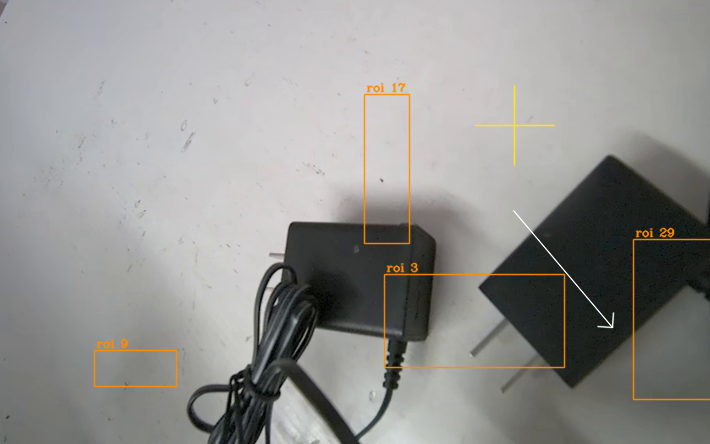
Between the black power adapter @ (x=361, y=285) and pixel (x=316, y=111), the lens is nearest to the black power adapter @ (x=361, y=285).
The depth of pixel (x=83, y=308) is 9 inches.
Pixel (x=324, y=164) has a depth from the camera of 7 inches.
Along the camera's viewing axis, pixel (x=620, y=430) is 4 inches out.
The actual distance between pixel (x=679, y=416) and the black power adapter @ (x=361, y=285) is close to 4 inches.
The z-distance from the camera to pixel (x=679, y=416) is 4 inches.
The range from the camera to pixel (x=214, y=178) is 8 inches.
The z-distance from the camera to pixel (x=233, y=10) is 9 inches.
